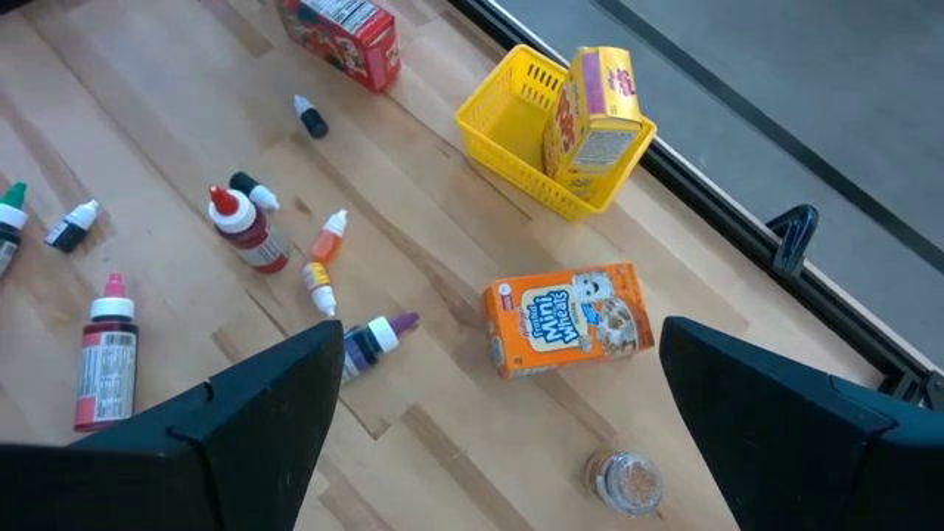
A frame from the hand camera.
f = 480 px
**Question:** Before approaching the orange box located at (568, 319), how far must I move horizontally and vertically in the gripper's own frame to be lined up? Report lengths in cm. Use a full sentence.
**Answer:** To center the orange box located at (568, 319) on the tool axis, the gripper moves 6.6 cm to the right and 12.0 cm down.

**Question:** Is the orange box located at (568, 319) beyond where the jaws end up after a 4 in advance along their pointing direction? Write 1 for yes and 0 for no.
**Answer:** 1

